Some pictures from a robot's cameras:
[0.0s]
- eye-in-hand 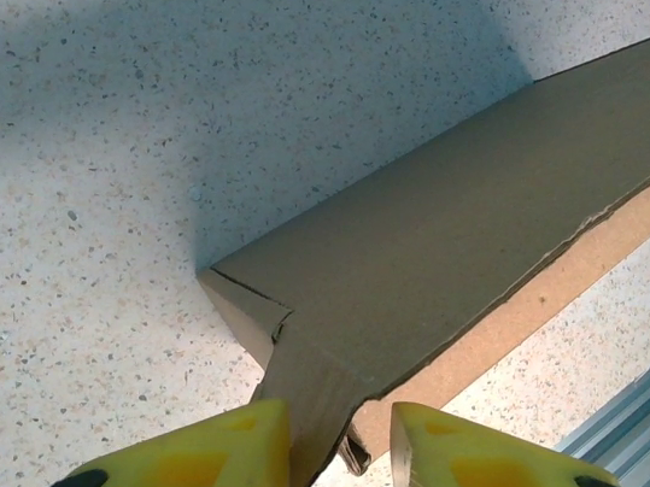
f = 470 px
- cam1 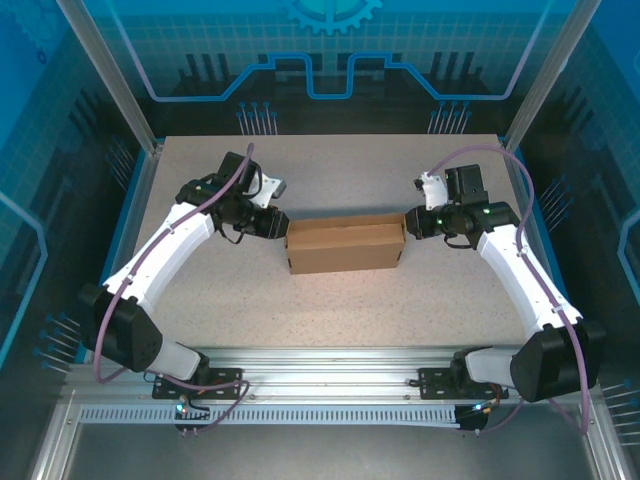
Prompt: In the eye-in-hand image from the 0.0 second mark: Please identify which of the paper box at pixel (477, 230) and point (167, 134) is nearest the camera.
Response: paper box at pixel (477, 230)

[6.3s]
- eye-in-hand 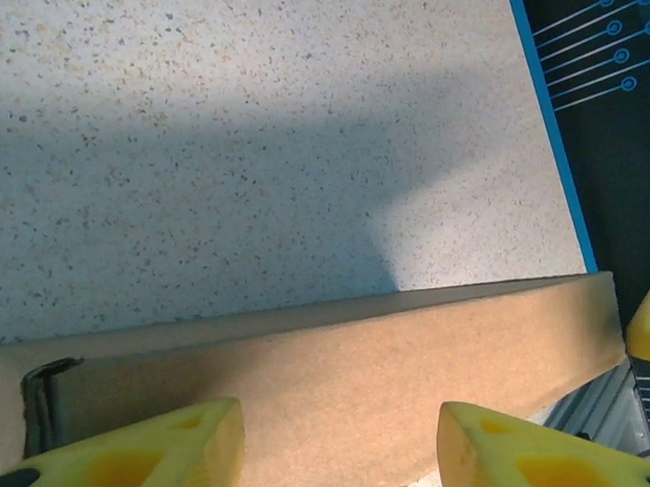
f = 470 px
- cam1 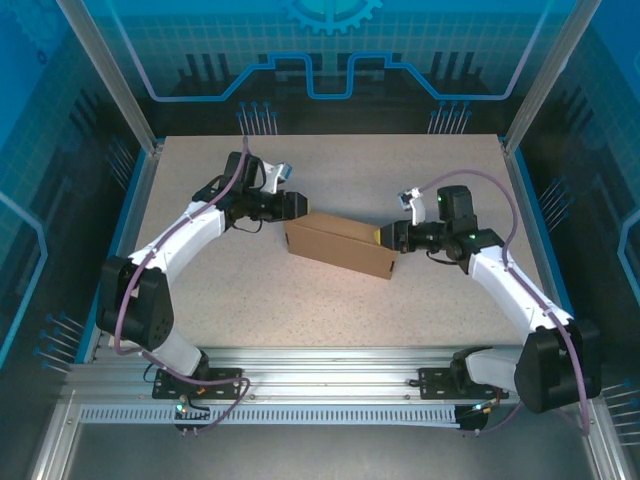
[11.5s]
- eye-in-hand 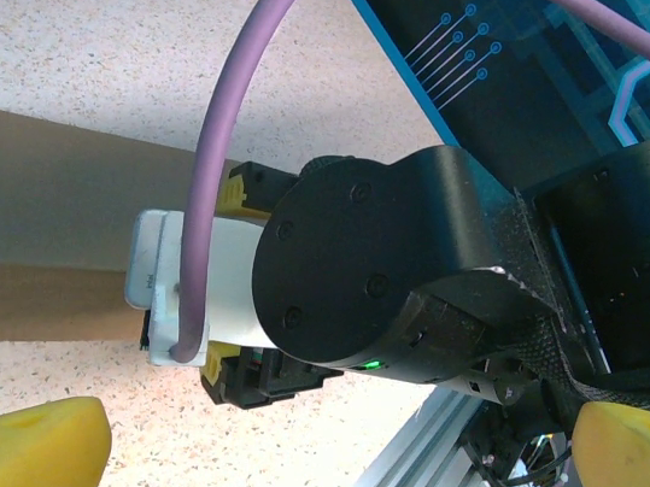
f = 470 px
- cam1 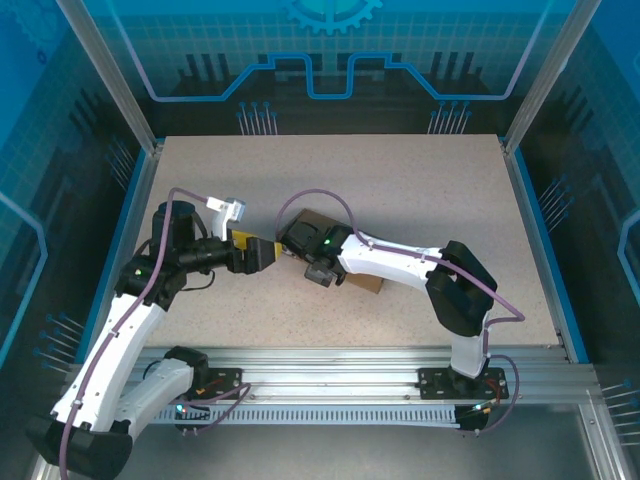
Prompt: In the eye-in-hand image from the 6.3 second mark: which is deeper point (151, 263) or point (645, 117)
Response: point (645, 117)

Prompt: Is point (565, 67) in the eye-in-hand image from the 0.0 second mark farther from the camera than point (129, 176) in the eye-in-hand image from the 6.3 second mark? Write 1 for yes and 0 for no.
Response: 1

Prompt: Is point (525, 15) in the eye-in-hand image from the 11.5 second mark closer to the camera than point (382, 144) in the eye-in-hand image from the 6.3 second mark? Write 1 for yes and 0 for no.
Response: 0

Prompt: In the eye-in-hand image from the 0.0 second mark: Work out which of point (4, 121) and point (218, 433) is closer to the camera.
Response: point (218, 433)

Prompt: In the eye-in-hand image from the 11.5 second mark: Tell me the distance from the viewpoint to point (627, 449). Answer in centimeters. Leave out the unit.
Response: 7.5

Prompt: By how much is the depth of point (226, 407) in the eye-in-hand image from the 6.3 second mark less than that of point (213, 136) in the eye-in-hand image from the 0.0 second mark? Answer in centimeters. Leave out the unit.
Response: 18.8

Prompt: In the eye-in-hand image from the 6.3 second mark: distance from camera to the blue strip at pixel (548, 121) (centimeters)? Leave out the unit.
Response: 65.6

